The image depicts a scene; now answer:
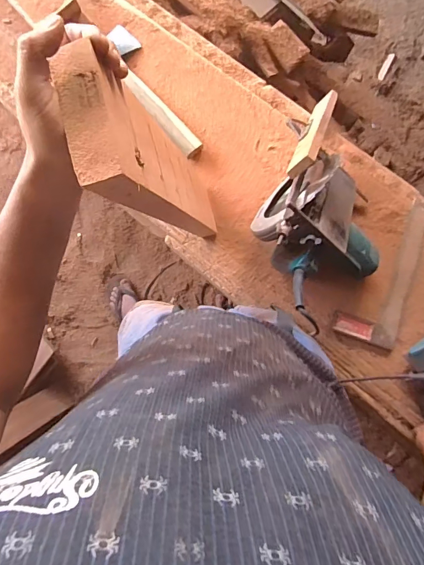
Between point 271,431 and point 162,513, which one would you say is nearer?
point 162,513

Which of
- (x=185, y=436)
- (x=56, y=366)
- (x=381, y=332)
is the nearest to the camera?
(x=185, y=436)

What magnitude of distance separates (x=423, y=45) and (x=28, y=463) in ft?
6.655

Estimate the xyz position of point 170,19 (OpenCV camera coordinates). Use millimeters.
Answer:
(-100, -627, 887)

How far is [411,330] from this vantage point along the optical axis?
82.6 cm

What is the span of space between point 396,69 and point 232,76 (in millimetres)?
1155

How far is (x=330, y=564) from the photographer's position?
0.212 meters

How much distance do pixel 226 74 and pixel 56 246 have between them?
2.232 feet

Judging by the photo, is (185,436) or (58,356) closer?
(185,436)

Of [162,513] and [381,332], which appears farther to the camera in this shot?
[381,332]

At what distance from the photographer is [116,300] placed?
4.900 ft

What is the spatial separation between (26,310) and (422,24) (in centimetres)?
195.5

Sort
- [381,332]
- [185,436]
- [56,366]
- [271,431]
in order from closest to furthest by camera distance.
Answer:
1. [185,436]
2. [271,431]
3. [381,332]
4. [56,366]

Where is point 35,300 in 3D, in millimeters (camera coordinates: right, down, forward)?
(-173, 17, 373)

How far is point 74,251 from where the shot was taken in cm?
152.8

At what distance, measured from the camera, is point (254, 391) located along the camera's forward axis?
35.6cm

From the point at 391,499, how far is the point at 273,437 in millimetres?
75

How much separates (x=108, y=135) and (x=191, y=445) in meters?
0.223

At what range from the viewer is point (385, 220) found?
841mm

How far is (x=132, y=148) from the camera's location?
0.327 meters

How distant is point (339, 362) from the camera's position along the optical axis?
82.8cm

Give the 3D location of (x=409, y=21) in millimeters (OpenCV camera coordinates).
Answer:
(803, -1076, 1630)

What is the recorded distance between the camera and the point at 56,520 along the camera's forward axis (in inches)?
7.74
